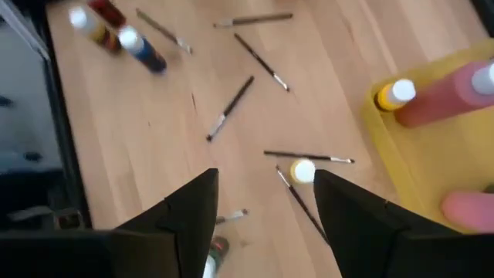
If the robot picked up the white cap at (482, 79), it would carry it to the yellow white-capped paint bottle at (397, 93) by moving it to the left in the frame.
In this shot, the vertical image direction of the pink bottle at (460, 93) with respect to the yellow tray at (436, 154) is up.
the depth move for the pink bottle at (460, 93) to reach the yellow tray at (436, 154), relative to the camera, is farther
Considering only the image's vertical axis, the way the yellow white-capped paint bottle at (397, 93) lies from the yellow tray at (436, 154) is up.
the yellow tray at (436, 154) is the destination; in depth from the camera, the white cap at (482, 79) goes farther
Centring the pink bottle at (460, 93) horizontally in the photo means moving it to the left.
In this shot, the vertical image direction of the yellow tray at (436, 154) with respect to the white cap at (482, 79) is down.
